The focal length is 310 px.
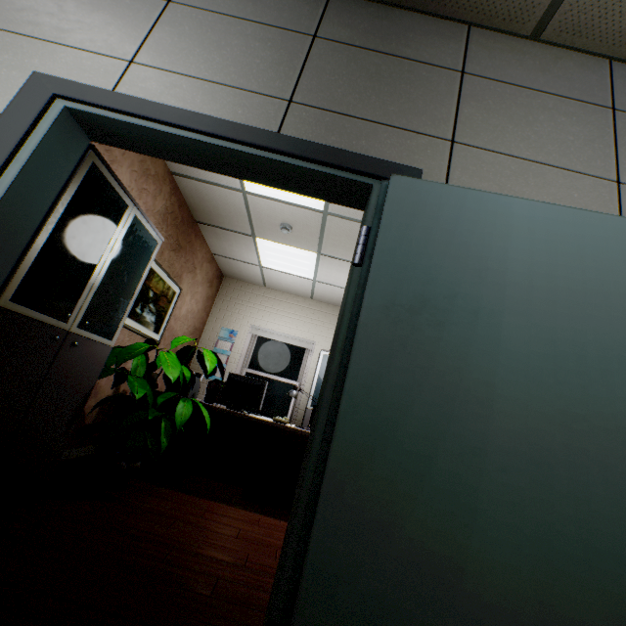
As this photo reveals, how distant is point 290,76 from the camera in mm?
1583

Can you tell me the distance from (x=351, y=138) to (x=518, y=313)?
1063 millimetres

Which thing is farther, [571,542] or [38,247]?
[38,247]

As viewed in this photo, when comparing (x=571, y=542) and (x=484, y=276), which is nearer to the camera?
(x=571, y=542)

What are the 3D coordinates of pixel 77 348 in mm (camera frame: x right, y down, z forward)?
(-1666, 253, 2217)

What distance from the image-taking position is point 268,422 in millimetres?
3541

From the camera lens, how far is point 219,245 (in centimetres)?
524

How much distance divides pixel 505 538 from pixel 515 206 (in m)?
1.15

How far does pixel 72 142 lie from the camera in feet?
5.02

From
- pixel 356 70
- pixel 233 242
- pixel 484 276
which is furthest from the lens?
pixel 233 242

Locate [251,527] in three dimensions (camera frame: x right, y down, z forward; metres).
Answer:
(-0.54, 1.90, 2.77)

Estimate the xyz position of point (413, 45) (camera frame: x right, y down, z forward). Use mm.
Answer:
(547, -1460, 1708)

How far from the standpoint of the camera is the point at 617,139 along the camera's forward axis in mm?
1588

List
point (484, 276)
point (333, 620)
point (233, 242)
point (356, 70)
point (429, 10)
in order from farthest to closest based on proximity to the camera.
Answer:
point (233, 242), point (429, 10), point (356, 70), point (484, 276), point (333, 620)

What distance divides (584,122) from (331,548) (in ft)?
7.37

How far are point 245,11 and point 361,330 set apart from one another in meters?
1.89

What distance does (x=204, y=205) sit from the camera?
13.9 ft

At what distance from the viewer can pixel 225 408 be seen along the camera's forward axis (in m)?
3.64

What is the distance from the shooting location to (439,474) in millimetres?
949

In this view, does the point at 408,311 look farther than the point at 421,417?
Yes

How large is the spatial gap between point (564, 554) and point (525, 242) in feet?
3.30

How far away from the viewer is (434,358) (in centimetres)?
106

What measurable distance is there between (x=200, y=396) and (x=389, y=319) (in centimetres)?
552
